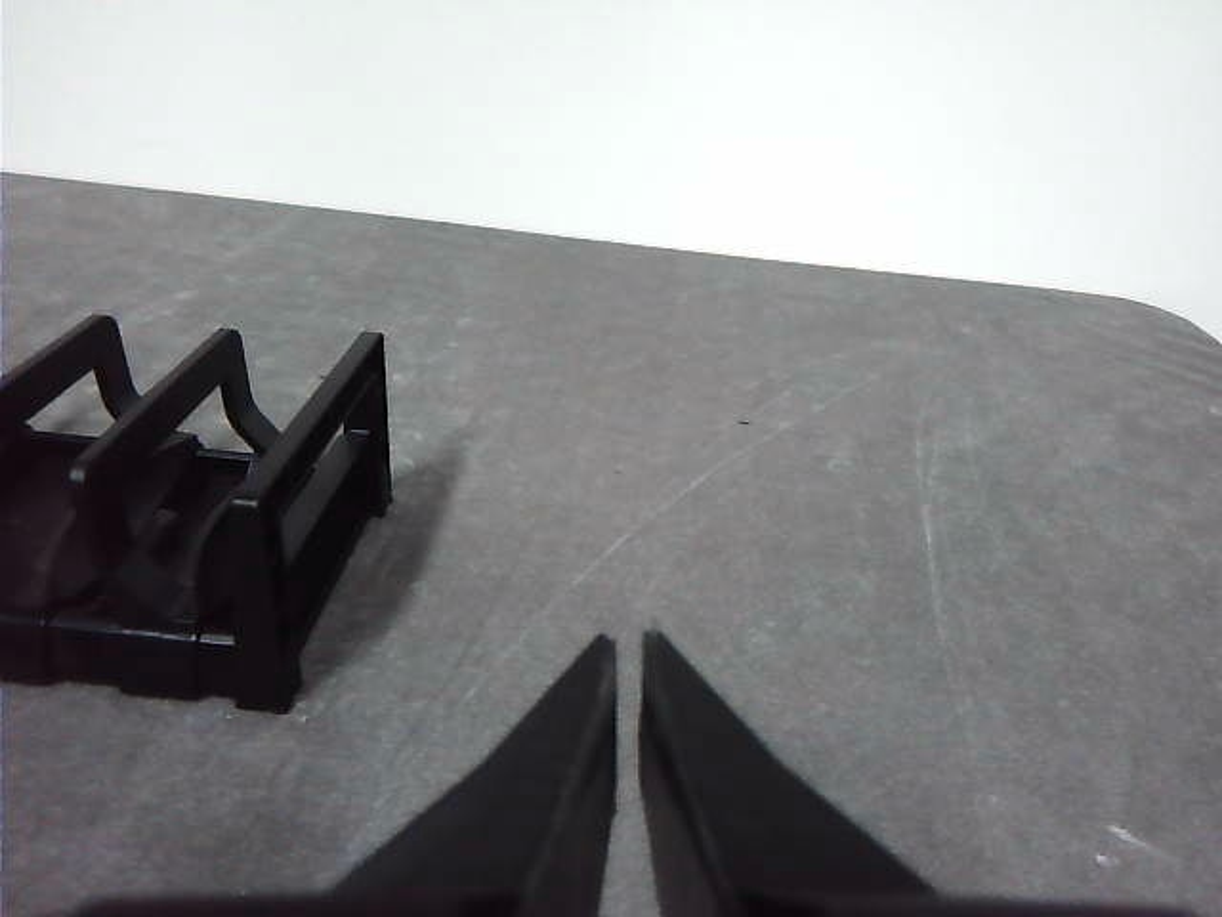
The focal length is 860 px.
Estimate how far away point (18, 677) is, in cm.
26.5
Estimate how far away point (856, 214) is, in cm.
70.0
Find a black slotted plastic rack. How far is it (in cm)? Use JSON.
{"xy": [125, 587], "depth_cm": 25.5}
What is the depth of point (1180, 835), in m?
0.264
